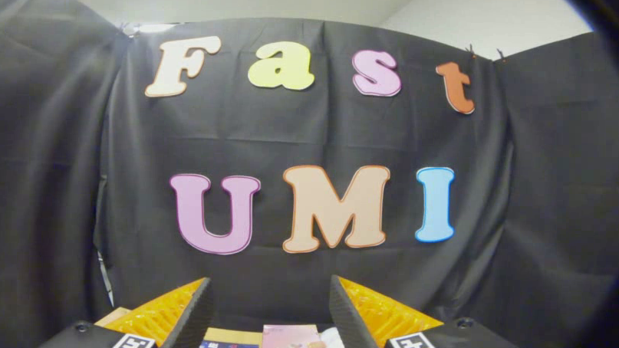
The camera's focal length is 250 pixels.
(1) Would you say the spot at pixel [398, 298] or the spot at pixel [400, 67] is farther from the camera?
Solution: the spot at pixel [400, 67]
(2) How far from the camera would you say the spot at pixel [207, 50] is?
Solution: around 85.5 cm
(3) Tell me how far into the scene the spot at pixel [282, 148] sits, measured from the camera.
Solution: around 83.5 cm
